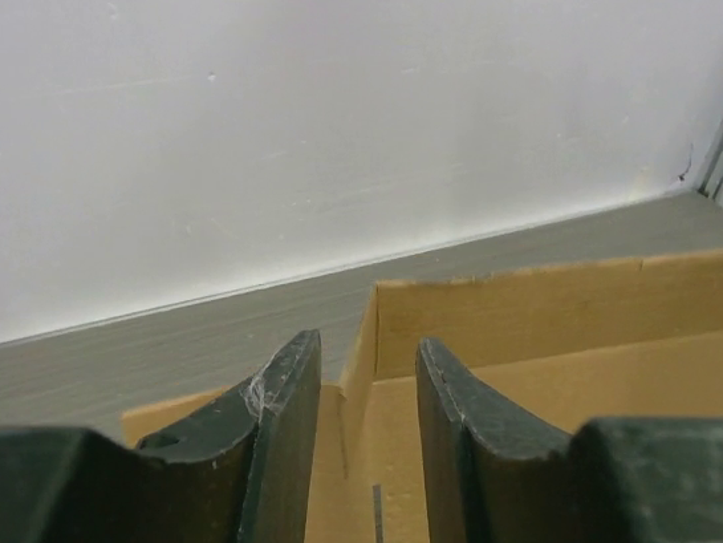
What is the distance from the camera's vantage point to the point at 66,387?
0.478 m

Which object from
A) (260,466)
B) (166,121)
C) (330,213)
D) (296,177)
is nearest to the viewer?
(260,466)

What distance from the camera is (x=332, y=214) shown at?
604mm

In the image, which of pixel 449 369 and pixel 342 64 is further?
pixel 342 64

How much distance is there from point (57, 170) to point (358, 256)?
332mm

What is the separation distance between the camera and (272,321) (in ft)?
1.775

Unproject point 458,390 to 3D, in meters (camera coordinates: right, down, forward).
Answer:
(0.019, 0.023, 0.099)

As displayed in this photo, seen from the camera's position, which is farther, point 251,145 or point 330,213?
point 330,213

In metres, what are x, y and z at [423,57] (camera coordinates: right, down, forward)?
(0.064, -0.218, 0.532)

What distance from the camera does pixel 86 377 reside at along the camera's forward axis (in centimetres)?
48.6

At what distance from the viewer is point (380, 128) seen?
0.562 meters

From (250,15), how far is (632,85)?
0.475 meters

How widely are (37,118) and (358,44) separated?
0.294 meters

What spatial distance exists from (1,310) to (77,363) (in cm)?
11.4

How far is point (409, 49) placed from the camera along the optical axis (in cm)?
52.2

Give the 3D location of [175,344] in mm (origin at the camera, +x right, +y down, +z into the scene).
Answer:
(-185, 73, 518)

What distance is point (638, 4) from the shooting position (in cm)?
57.9

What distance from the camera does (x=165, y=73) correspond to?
46.1 centimetres

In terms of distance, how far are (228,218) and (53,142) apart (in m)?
0.174

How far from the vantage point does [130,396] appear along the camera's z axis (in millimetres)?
468

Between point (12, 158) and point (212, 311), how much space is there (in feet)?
0.744

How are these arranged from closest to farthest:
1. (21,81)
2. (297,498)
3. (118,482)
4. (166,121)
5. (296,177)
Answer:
(118,482)
(297,498)
(21,81)
(166,121)
(296,177)

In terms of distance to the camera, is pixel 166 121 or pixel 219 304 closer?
pixel 166 121
